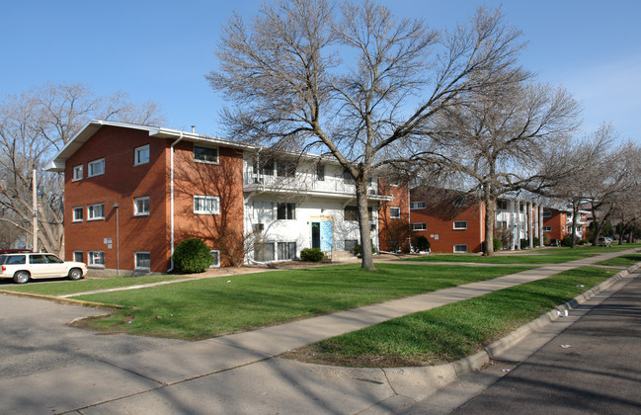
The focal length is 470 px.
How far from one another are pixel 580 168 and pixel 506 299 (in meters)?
20.1

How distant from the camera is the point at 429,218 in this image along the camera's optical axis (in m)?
47.9

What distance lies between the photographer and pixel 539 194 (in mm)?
30156

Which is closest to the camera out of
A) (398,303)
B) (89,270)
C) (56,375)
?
(56,375)

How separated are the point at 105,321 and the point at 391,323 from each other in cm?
573

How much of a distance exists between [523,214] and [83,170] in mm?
48178

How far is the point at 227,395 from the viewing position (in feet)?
16.3

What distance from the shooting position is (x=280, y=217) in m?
28.4

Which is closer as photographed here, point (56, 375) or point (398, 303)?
point (56, 375)

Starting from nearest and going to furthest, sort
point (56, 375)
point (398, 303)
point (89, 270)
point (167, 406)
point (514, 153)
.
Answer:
point (167, 406)
point (56, 375)
point (398, 303)
point (514, 153)
point (89, 270)

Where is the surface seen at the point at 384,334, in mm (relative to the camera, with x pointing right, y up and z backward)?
(1012, -2001, -7391)

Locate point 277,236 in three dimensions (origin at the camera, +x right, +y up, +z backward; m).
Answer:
(-2.59, -1.74, -27.98)

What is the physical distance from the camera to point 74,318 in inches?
401

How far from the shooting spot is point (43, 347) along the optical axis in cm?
739

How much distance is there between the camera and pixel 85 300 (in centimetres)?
1269

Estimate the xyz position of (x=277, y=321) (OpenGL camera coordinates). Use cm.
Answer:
(-81, -213, -875)

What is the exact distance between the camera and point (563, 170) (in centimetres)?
2803

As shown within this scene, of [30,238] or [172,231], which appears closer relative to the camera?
[172,231]

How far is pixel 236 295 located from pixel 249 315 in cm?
333

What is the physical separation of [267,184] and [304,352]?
20.5 meters

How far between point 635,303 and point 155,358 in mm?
11186

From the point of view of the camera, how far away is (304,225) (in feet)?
97.6

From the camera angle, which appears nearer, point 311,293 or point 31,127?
point 311,293
